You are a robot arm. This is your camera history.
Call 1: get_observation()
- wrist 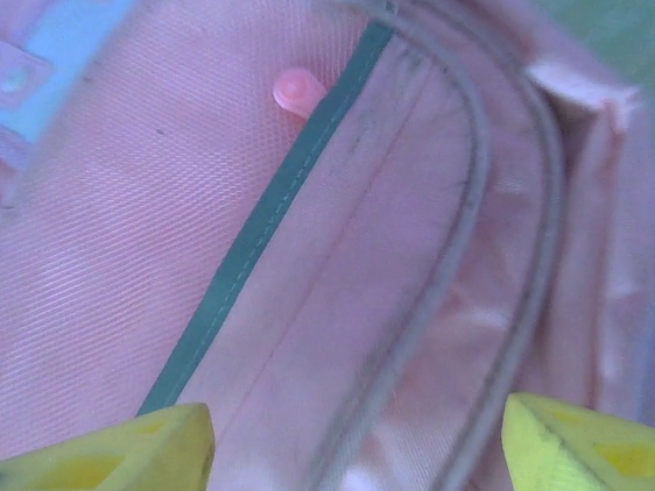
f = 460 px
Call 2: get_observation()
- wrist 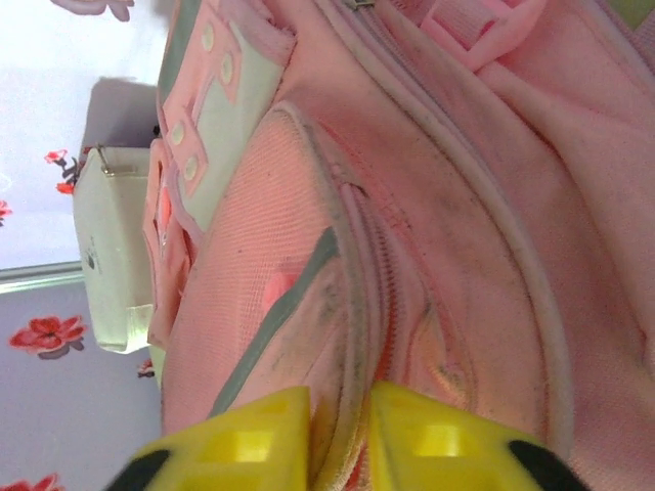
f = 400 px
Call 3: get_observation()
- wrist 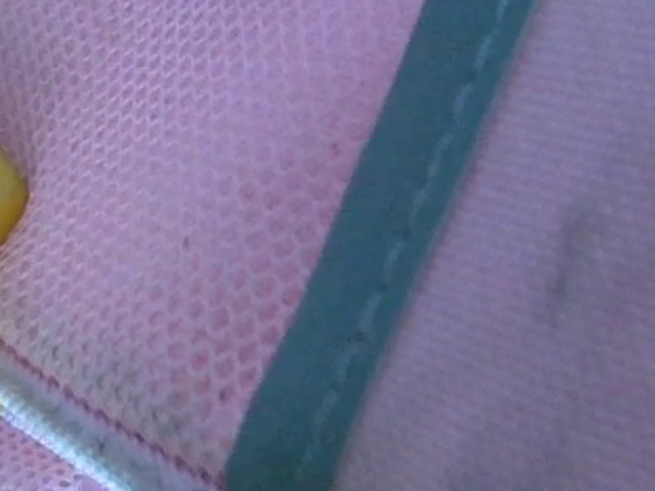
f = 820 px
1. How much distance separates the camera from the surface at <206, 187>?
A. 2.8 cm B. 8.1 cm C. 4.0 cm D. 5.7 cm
B
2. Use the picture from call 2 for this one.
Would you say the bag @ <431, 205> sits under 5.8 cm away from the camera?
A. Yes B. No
B
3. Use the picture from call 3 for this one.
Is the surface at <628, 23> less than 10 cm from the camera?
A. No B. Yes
B
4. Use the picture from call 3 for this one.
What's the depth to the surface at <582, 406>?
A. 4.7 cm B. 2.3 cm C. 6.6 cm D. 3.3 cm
C
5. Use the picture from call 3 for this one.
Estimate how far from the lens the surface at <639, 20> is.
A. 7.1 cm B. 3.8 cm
A
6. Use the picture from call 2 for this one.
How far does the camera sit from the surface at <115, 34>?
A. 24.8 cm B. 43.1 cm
B
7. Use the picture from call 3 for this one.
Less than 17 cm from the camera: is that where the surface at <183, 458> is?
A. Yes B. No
A
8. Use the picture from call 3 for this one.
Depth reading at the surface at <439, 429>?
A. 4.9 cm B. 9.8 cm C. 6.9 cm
C
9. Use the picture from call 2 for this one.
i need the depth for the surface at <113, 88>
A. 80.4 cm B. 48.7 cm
B
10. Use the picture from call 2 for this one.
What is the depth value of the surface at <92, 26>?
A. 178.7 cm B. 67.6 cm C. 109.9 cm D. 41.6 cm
D
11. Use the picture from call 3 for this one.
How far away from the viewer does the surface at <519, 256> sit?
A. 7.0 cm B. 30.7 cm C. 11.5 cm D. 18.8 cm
A
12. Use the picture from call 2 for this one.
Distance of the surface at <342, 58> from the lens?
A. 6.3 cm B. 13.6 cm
B
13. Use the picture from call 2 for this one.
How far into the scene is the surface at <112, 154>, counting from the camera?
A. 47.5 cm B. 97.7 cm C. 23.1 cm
A
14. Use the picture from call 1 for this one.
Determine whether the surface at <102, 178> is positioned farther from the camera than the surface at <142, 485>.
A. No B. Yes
B
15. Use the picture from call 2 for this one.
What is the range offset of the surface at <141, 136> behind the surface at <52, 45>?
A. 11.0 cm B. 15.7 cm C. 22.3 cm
B
